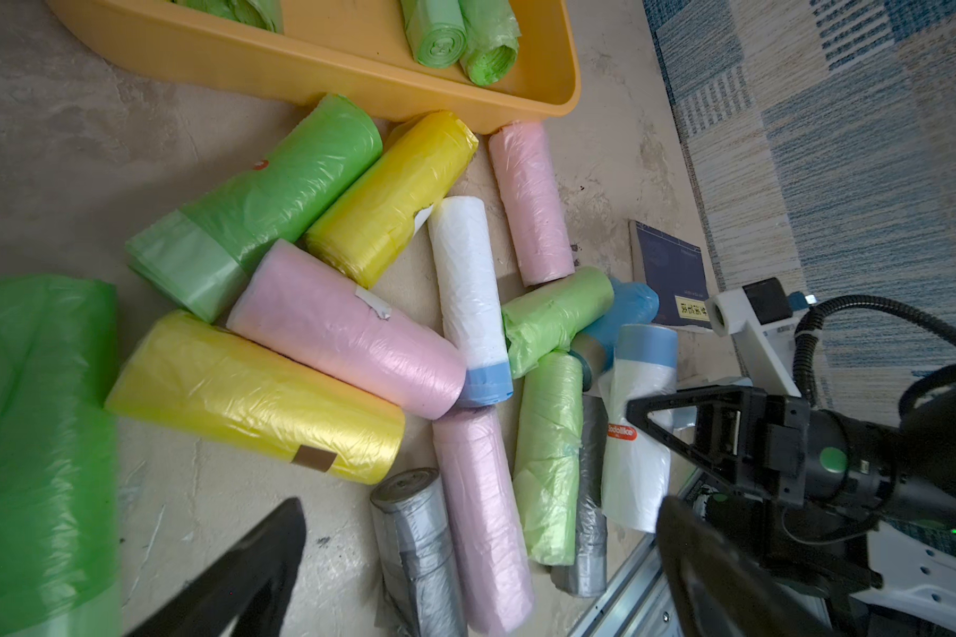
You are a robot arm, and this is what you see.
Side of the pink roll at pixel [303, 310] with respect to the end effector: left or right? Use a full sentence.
To bring the tool in line with the pink roll at pixel [303, 310], nudge it left.
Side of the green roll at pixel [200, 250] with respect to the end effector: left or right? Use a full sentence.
To bring the tool in line with the green roll at pixel [200, 250], nudge it left.
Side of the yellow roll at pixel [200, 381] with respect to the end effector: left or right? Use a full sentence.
To bring the tool in line with the yellow roll at pixel [200, 381], nudge it left.
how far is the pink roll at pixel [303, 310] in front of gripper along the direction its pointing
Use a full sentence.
The approach depth from the fingertips to the pink roll at pixel [303, 310] is about 9.9 cm.
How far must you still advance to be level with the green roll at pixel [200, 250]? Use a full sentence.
The approach depth from the fingertips to the green roll at pixel [200, 250] is about 9.8 cm.
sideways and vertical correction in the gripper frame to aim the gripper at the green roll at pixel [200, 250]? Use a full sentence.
The alignment correction needed for the green roll at pixel [200, 250] in the gripper frame is 13.2 cm to the left and 3.5 cm up.
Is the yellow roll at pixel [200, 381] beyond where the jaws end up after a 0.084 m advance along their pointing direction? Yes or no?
no
